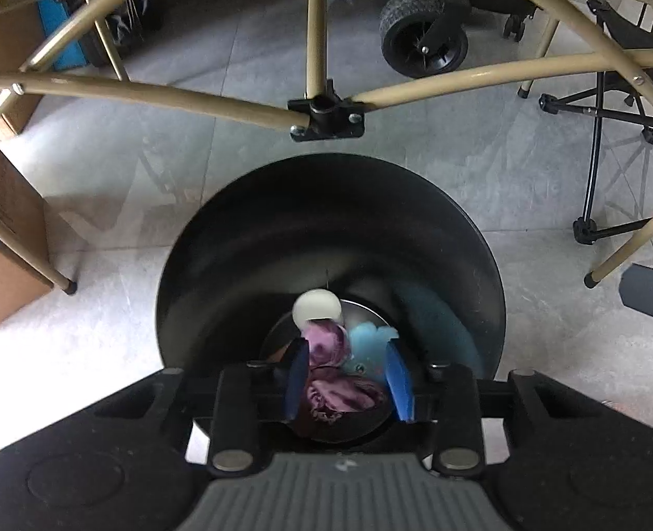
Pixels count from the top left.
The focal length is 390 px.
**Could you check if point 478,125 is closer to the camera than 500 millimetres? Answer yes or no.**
No

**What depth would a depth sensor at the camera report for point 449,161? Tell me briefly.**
Depth: 613 millimetres.

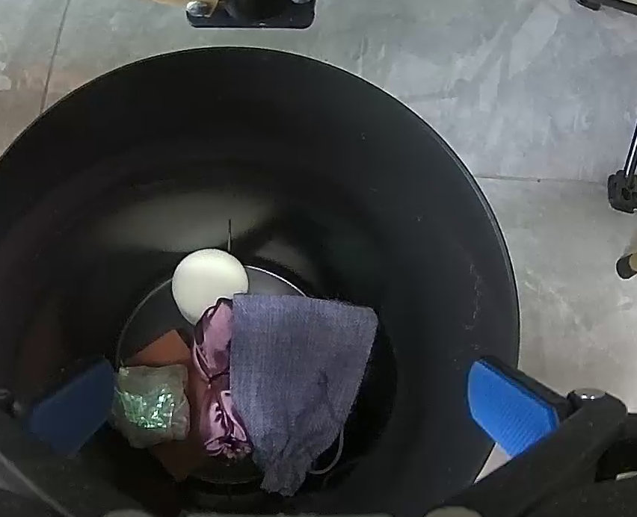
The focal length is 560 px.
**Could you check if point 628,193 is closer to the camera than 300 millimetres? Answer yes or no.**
No

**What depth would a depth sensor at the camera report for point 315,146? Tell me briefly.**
Depth: 281 millimetres.

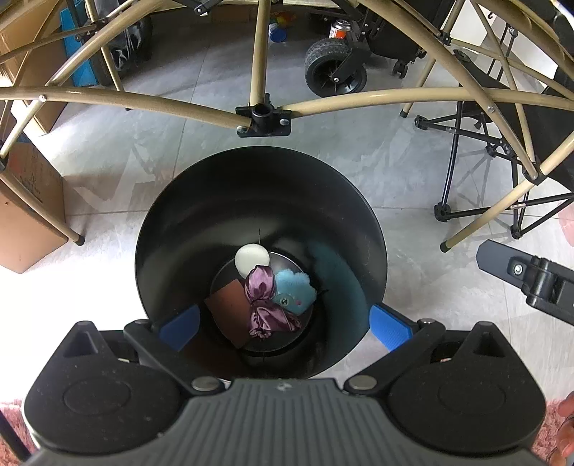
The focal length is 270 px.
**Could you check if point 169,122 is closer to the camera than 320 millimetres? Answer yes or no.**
No

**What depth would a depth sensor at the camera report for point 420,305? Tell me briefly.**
Depth: 491 millimetres.

